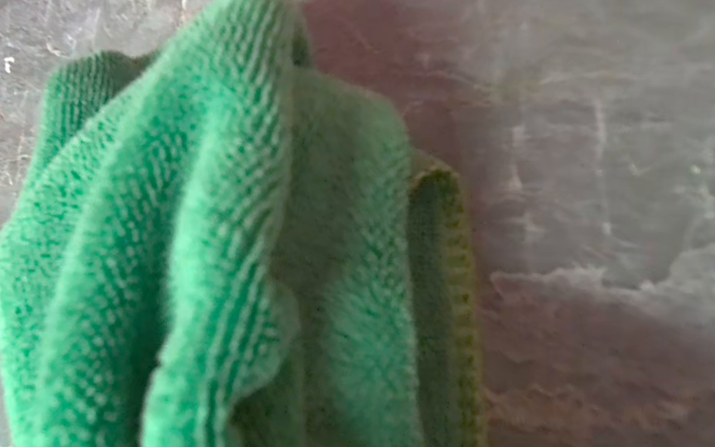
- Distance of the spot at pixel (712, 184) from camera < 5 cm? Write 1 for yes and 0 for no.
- 0
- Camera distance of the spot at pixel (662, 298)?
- 11 cm or so.
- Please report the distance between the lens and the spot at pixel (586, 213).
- It's roughly 12 cm from the lens.
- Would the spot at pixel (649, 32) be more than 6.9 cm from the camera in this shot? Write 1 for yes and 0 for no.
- 1
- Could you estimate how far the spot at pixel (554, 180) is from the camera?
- The depth is 12 cm.
